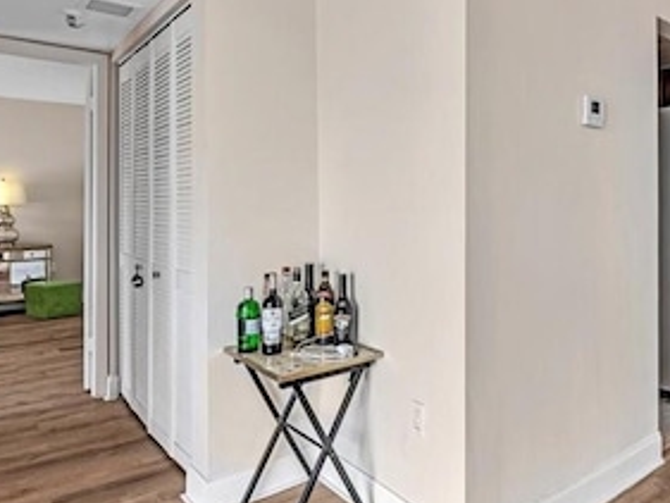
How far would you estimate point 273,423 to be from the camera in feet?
8.79

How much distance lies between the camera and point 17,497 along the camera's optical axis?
292 centimetres

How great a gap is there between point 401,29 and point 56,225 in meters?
7.28

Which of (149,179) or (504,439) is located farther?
(149,179)

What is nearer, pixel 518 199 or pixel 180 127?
pixel 518 199

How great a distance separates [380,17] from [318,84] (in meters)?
0.49

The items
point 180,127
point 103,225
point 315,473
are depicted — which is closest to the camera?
point 315,473

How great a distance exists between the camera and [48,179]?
8394 millimetres

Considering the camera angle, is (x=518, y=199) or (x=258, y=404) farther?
(x=258, y=404)

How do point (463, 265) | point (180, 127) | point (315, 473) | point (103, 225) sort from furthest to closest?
point (103, 225), point (180, 127), point (315, 473), point (463, 265)

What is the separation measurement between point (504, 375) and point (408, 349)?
0.36 m

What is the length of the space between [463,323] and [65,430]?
8.71 feet

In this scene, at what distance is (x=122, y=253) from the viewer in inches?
156

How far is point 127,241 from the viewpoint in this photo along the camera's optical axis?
3.83 meters

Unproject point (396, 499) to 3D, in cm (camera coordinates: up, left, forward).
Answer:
(-90, -25, 225)

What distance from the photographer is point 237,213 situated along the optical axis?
2.53 metres

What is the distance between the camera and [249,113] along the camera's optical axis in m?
2.52

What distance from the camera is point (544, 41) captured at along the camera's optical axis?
6.66 ft

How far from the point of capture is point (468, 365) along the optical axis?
6.26 feet

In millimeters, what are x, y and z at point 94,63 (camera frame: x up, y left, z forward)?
(1171, 1407, 4039)

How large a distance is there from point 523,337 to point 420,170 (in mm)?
691

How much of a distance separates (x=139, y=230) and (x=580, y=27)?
2.54 metres

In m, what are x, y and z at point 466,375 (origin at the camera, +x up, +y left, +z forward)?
(-0.40, -0.44, 1.91)
